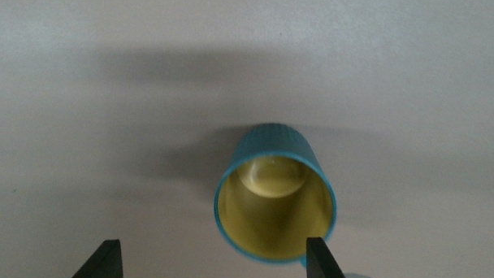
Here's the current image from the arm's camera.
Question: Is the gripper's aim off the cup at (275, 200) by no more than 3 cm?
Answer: No.

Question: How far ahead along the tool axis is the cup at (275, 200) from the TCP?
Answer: ~13.7 cm.

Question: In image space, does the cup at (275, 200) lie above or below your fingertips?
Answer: Above.

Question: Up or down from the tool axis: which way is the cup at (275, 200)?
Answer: Down.

